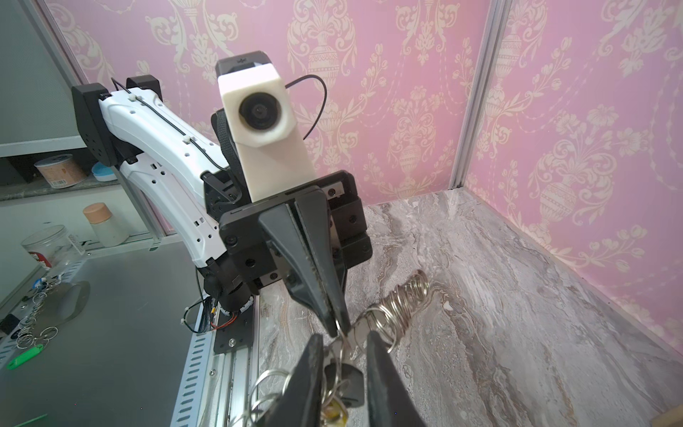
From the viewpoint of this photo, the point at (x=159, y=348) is 0.460 metres away.
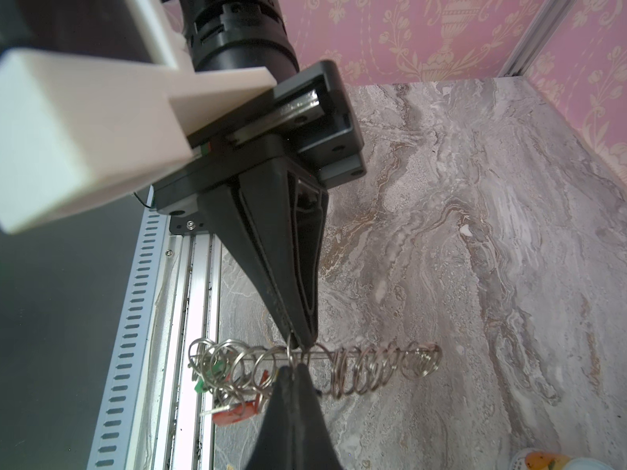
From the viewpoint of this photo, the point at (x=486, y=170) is 0.512 metres away.
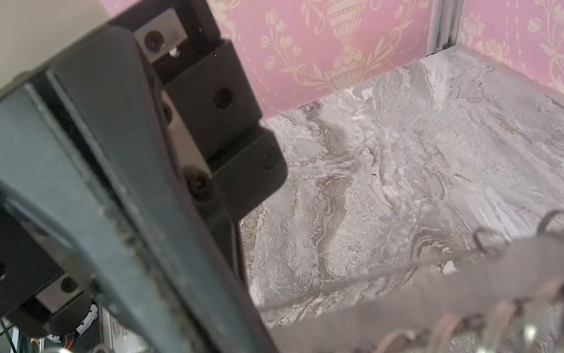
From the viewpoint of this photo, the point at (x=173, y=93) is 0.112 metres away.
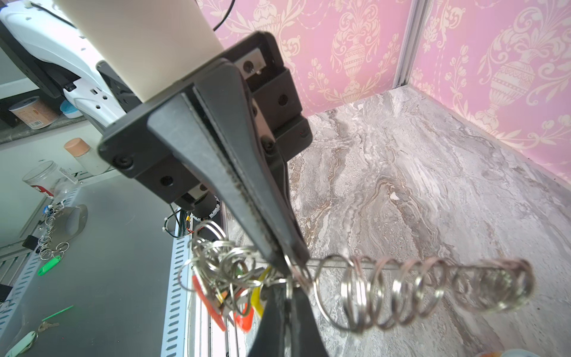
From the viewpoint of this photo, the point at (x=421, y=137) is 0.563 metres away.
